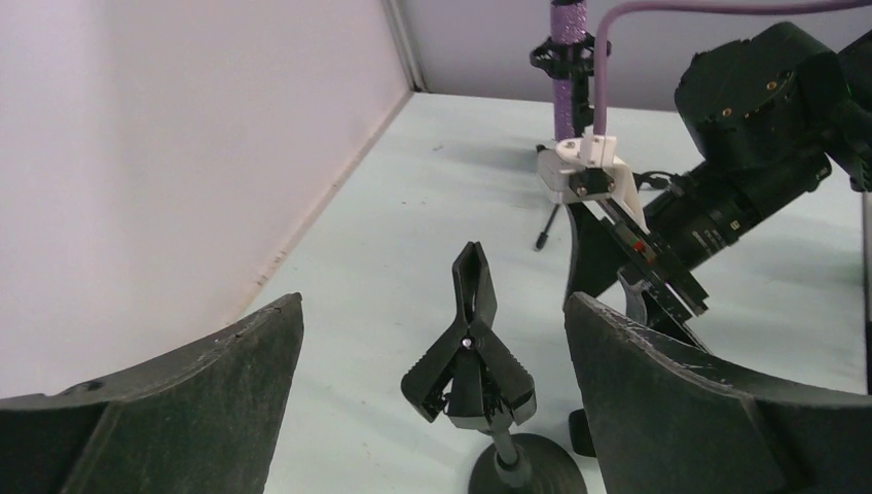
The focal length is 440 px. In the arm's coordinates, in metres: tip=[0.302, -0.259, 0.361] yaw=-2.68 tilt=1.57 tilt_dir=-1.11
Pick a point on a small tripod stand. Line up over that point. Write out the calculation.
Small tripod stand: at (524, 465)
Where the gripper would land: (461, 356)
Gap right in the image ≈ 0.004 m
Gap up in the image ≈ 0.000 m
Image right, in the arm's axes = (cos(yaw), sin(yaw)) = (cos(-2.68), sin(-2.68)) = (-0.895, -0.445)
Image up, in the arm's axes = (-sin(yaw), cos(yaw)) = (0.445, -0.895)
Move = gap right × image right + gap up × image up = 0.004 × (-0.895, -0.445) + 0.000 × (0.445, -0.895) = (-0.004, -0.002) m
New position = tip + move = (0.302, -0.259) + (-0.004, -0.002) = (0.298, -0.261) m
Length of the move = √((-0.004)² + (-0.002)²) = 0.004 m
Lined up to begin with (within 0.02 m)? 0.004 < 0.02, so yes
